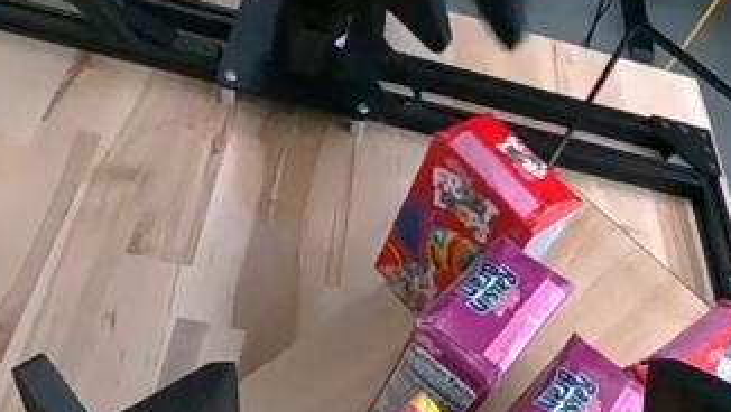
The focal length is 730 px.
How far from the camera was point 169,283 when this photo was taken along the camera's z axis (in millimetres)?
469

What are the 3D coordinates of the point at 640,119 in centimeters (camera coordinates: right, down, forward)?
(25.4, -7.9, 67.2)

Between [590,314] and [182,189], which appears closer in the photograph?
[590,314]

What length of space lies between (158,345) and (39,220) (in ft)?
0.39

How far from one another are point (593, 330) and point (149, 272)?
29.1 centimetres

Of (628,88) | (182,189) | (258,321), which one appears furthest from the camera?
(628,88)

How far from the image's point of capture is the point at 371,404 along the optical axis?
395 millimetres

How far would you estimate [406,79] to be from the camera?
2.102 feet

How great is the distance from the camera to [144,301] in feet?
1.50

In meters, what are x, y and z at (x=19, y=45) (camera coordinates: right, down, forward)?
(-0.265, -0.122, 0.572)

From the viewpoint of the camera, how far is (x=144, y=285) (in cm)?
46.4

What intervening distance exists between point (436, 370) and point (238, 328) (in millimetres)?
195

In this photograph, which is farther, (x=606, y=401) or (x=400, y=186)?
(x=400, y=186)

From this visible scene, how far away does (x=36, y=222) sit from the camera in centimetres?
47.6

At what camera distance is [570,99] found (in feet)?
2.19

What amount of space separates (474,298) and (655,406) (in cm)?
20.4

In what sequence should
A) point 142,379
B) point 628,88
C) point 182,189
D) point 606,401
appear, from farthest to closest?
point 628,88 > point 182,189 > point 142,379 > point 606,401

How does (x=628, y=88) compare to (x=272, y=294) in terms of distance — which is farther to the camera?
(x=628, y=88)

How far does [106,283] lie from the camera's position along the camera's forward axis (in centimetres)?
45.8

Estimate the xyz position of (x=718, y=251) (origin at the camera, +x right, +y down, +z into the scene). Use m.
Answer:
(0.289, 0.038, 0.584)

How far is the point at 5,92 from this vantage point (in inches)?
21.20

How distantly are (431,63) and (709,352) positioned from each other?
1.325 ft

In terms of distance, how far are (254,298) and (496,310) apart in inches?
8.52
